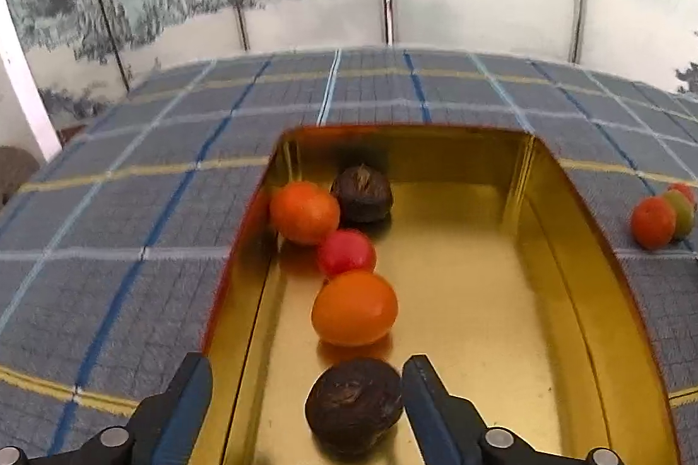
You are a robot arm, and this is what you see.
the dark brown round fruit seen at (x=353, y=403) distance from lens: 13.3 centimeters
the orange fruit seen at (x=353, y=311) observed depth: 16.3 centimeters
estimated width of the orange fruit seen at (x=353, y=311): 3.8 centimeters
